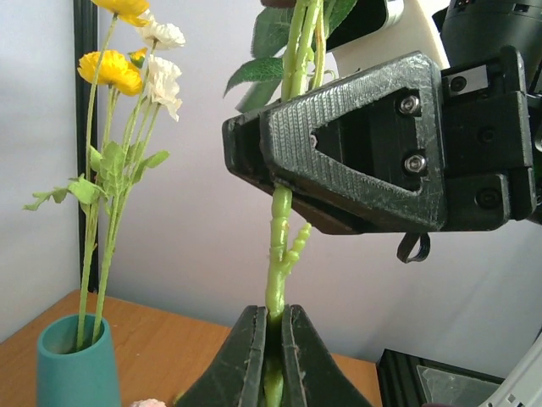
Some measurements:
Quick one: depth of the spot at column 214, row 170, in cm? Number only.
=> 69.4
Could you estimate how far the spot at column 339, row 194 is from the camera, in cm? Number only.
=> 9.9
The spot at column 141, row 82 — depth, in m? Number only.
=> 0.402
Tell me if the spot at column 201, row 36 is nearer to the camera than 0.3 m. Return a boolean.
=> False
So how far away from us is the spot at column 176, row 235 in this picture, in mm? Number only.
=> 753
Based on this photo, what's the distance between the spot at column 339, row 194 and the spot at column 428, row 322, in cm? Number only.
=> 72.4
